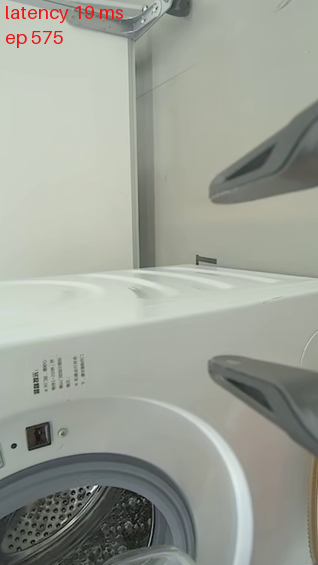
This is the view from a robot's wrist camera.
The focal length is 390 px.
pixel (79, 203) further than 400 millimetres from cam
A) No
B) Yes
B
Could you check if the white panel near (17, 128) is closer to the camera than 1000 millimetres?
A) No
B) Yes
B
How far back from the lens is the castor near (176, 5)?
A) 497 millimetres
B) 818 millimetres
B
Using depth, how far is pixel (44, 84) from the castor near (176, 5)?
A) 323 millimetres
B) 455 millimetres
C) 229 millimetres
A
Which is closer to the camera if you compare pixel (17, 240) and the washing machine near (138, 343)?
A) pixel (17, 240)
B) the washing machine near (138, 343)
B
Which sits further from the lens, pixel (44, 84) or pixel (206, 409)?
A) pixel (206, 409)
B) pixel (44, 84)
B
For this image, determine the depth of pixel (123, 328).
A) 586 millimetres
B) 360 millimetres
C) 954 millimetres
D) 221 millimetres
B
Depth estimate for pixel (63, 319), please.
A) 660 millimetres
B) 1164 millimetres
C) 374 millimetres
C
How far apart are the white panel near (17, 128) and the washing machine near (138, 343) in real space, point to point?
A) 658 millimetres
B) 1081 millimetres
A
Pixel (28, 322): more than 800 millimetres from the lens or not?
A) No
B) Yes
A
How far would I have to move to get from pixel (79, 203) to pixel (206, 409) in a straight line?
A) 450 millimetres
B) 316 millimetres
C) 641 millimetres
C
